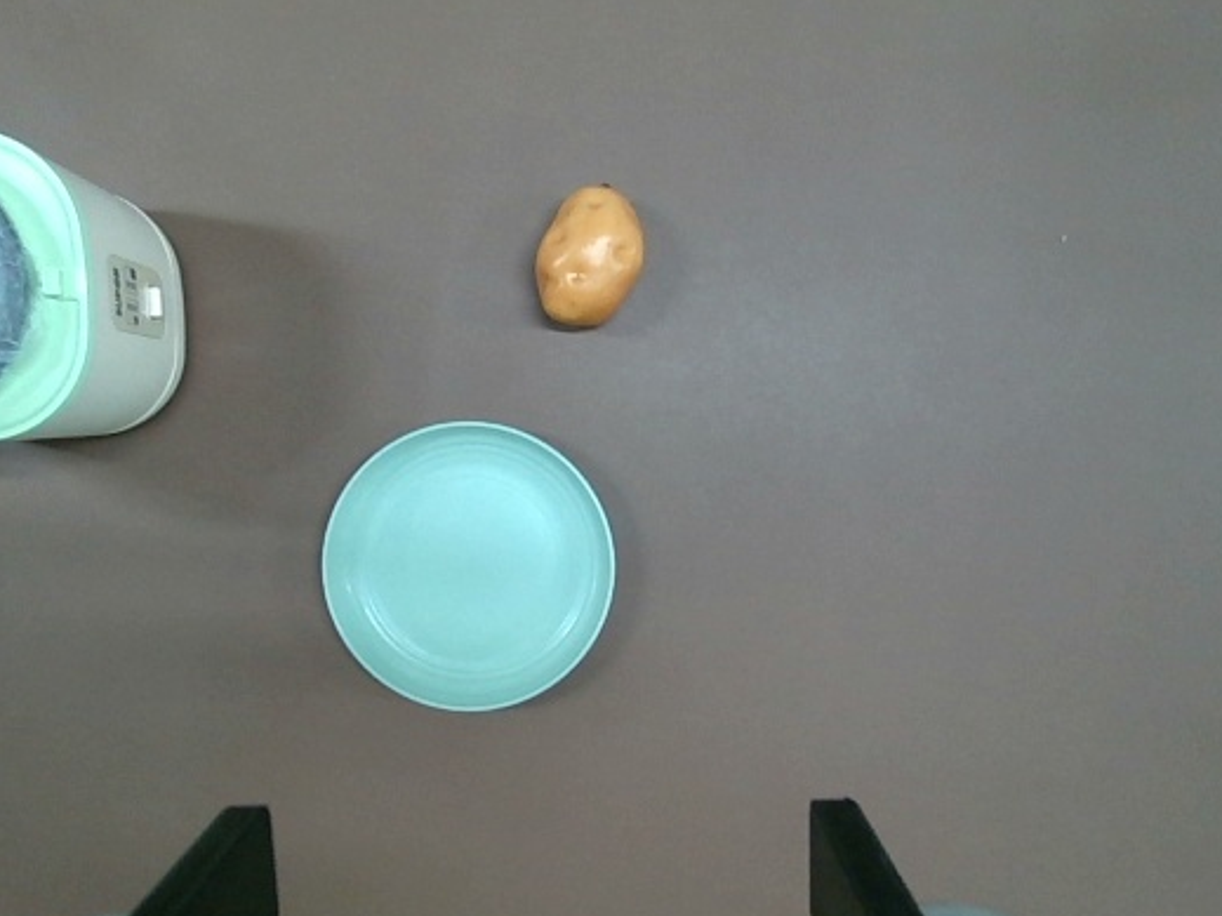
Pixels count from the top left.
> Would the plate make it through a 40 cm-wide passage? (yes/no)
yes
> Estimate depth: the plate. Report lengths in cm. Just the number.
63.3
